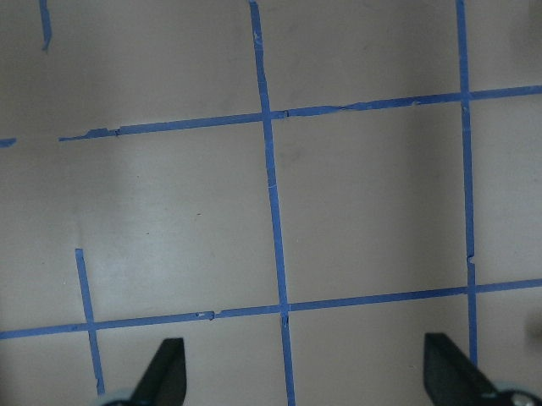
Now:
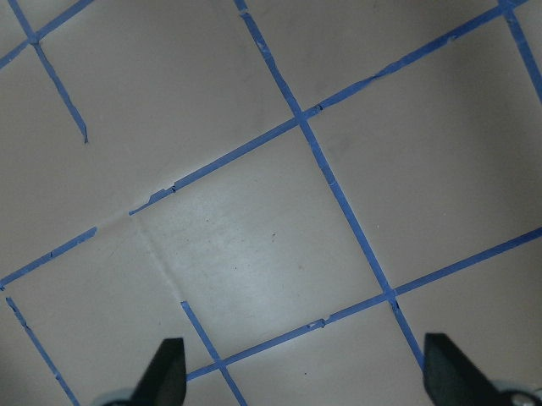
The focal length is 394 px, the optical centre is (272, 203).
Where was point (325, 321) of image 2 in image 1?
[215, 315]
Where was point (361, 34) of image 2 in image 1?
[345, 66]
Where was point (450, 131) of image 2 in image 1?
[387, 180]
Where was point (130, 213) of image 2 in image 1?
[60, 139]
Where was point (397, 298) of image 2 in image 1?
[289, 313]
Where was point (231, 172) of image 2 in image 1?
[182, 139]
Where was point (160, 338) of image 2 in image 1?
[38, 279]
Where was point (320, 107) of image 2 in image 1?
[287, 114]
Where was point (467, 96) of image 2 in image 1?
[410, 155]
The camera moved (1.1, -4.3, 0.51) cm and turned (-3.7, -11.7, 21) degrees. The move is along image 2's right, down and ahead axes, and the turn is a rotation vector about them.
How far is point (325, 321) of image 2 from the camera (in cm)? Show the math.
Match in image 1: (215, 315)
Lens distortion: small
Corrected for the turn = (215, 315) rotated by (3.7, 11.7, -21) degrees = (333, 287)
Parallax in y = 287 - 321 = -34 px
Pixels from centre = 287 - 203 = 84 px
Depth = (focal length * move down - pixels from centre * move ahead) / parallax = (394 * (-4.3) - 84 * 0.51) / (-34) = (-1694.2 - 42.84) / (-34) = -1737.04 / (-34) = 51.1 cm
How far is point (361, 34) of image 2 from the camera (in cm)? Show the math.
Match in image 1: (345, 66)
Lens distortion: small
Corrected for the turn = (345, 66) rotated by (3.7, 11.7, -21) degrees = (369, -4)
Parallax in y = -4 - 34 = -38 px
Pixels from centre = -4 - 203 = -207 px
Depth = (focal length * move down - pixels from centre * move ahead) / parallax = (394 * (-4.3) - (-207) * 0.51) / (-38) = (-1694.2 - (-105.57)) / (-38) = -1588.63 / (-38) = 41.8 cm
